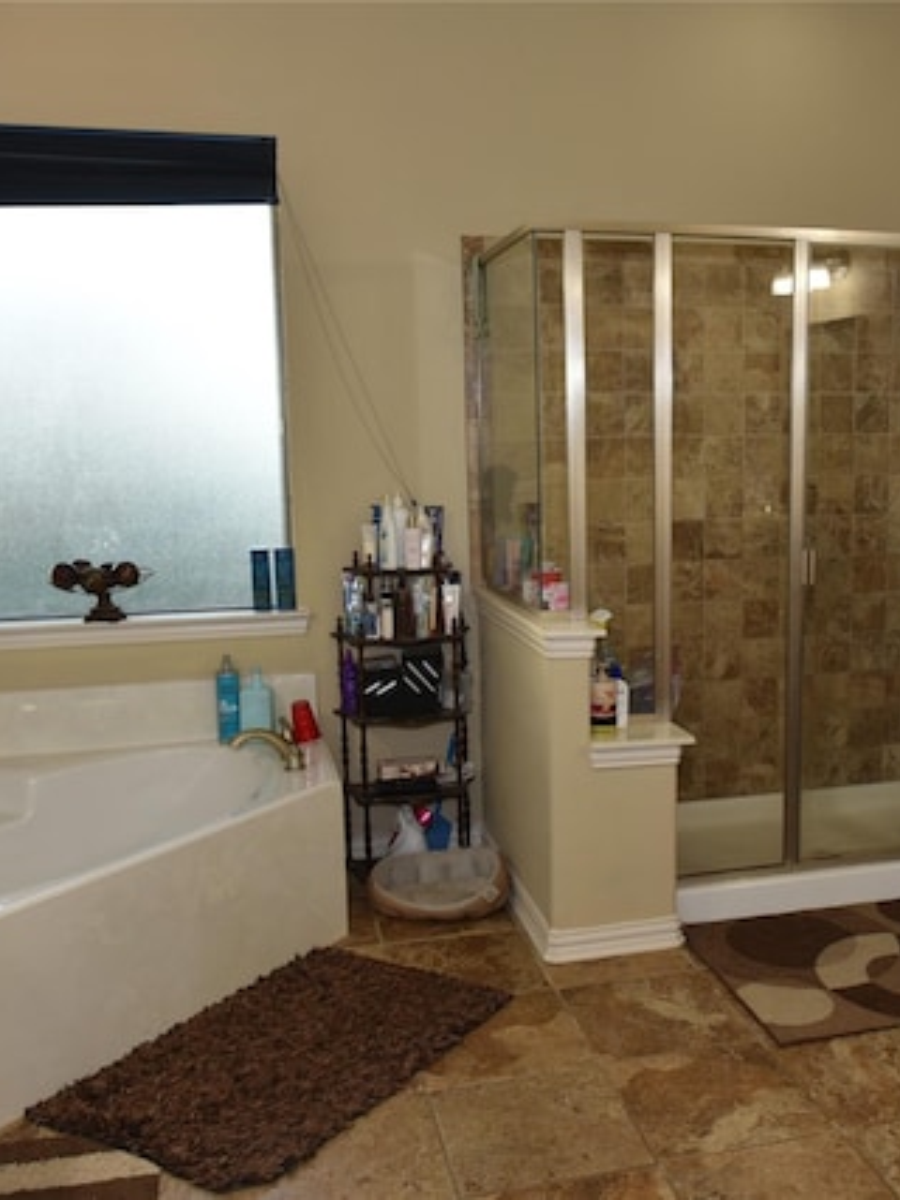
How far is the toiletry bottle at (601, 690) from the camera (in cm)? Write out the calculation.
Opposite edges: (601, 644), (599, 726)
Actual span ≈ 22.9 cm
Span in pixels = √((601 − 599)² + (726 − 644)²) = 82 px
Focal length ≈ 1200 px
Depth = focal length × actual span / span in pixels = 1200 × 22.9 / 82 = 335.1 cm
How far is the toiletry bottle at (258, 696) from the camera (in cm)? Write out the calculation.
Opposite edges: (256, 669), (259, 730)
Actual span ≈ 19.3 cm
Span in pixels = √((259 − 256)² + (730 − 669)²) = 61 px
Depth = focal length × actual span / span in pixels = 1200 × 19.3 / 61 = 379.7 cm
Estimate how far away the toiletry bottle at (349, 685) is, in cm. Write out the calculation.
Opposite edges: (347, 647), (352, 715)
Actual span ≈ 21.6 cm
Span in pixels = √((352 − 347)² + (715 − 647)²) = 68 px
Depth = focal length × actual span / span in pixels = 1200 × 21.6 / 68 = 381.2 cm
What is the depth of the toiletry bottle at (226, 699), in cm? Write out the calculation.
Opposite edges: (226, 655), (229, 743)
Actual span ≈ 27.7 cm
Span in pixels = √((229 − 226)² + (743 − 655)²) = 88 px
Depth = focal length × actual span / span in pixels = 1200 × 27.7 / 88 = 377.7 cm
